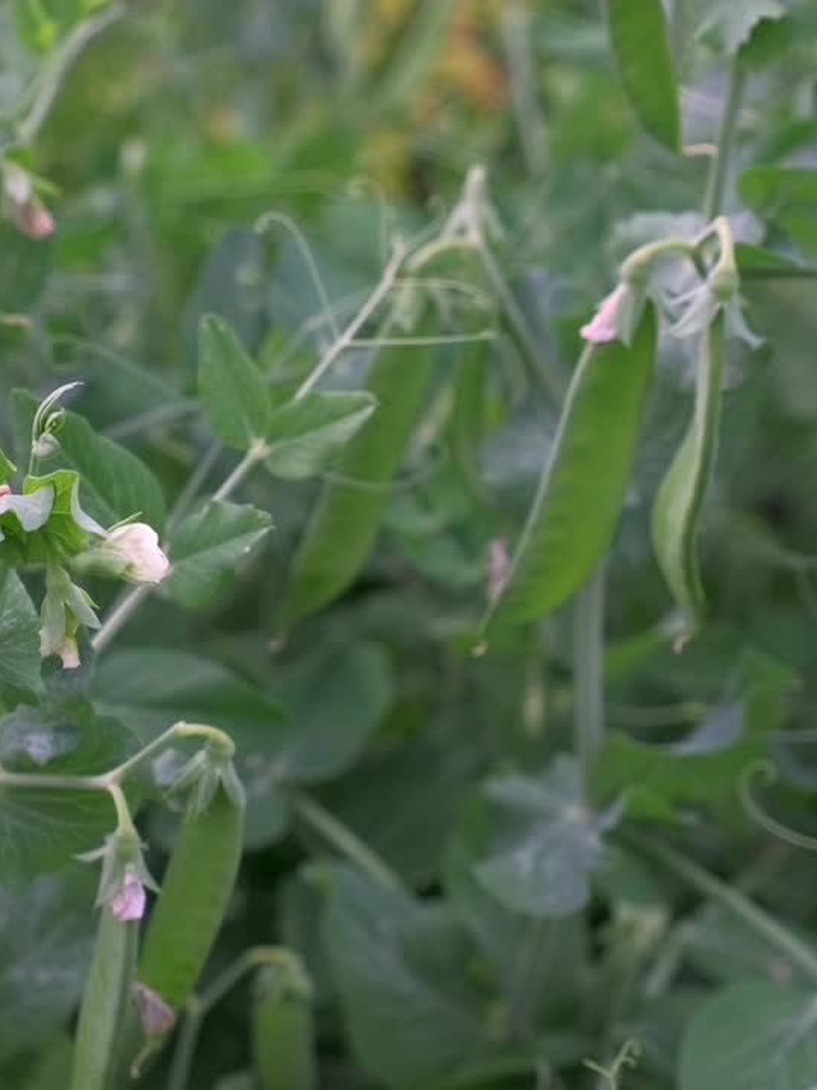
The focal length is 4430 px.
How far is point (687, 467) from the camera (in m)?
0.75
